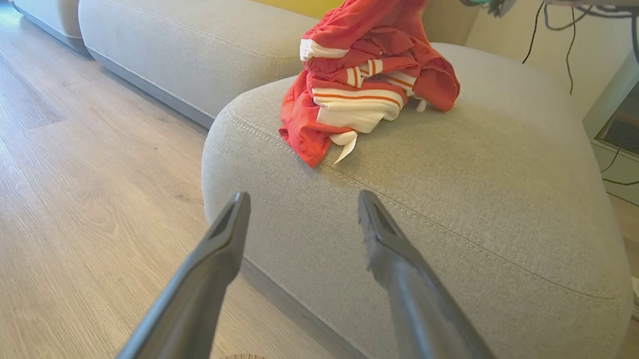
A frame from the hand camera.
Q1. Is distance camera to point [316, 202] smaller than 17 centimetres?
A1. no

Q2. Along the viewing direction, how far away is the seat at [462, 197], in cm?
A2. around 28.4 centimetres

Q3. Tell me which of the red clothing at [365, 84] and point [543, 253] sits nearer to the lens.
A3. point [543, 253]

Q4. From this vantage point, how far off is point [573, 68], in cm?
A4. around 104.2 centimetres

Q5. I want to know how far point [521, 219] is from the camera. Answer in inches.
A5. around 10.6 inches

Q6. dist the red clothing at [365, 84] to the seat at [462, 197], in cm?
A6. around 16.4 centimetres

